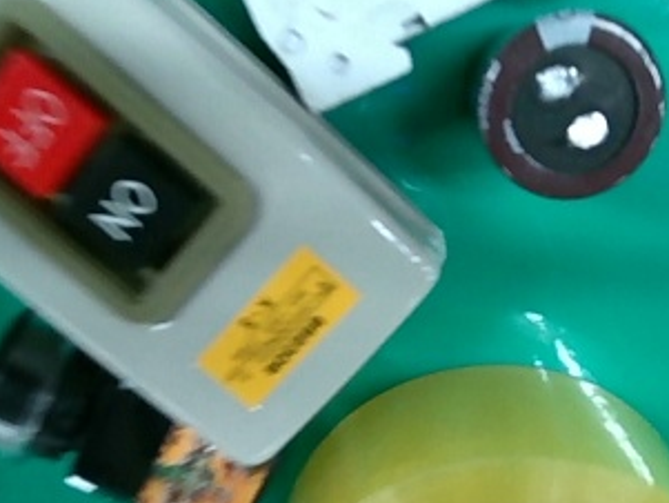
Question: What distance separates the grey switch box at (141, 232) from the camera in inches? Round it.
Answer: 6

